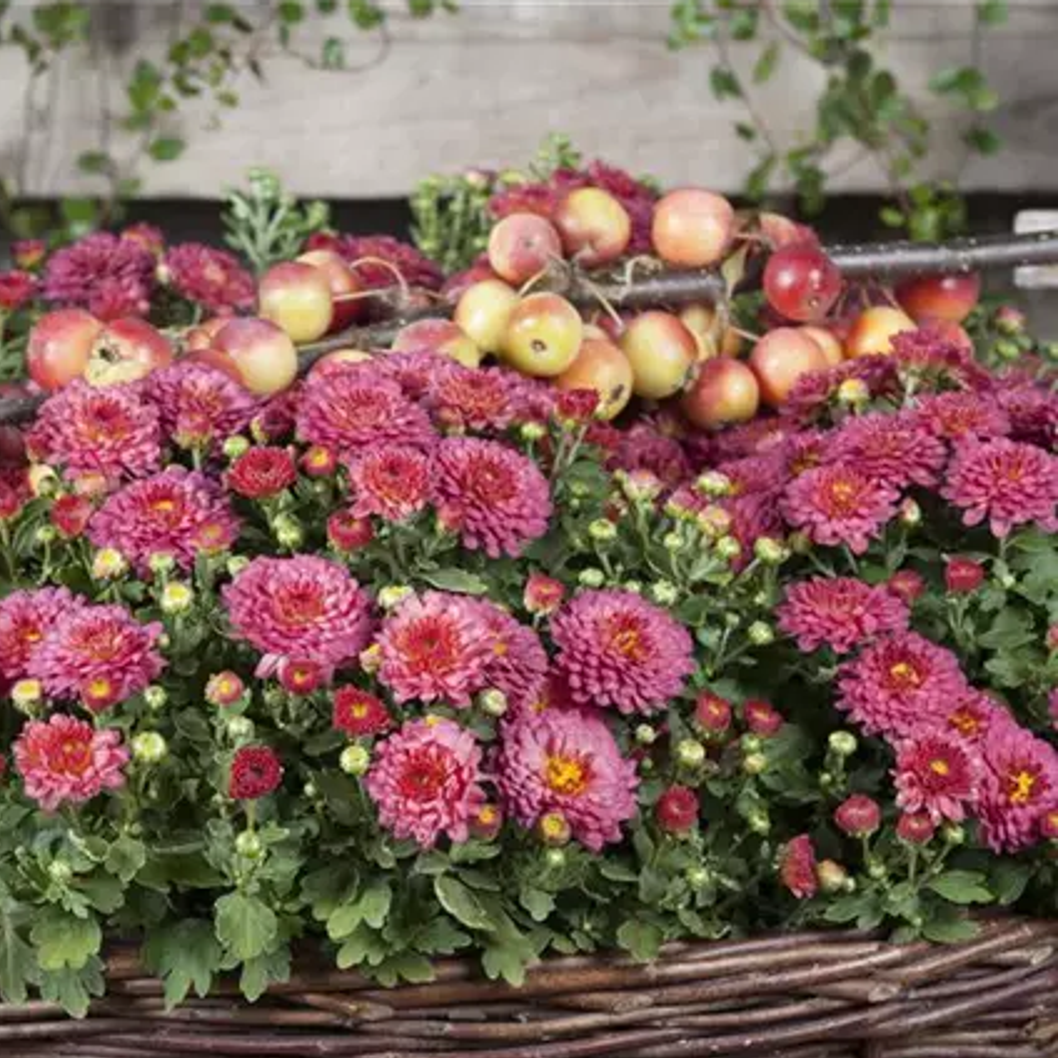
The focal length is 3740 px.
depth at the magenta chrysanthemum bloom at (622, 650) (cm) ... 113.9
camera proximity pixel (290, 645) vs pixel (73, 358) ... pixel (290, 645)
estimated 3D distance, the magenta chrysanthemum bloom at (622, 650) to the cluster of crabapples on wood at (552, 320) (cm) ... 19.7
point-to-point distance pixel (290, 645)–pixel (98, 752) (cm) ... 6.6
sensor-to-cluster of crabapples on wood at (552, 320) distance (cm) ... 129.4
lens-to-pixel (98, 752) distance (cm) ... 109.4
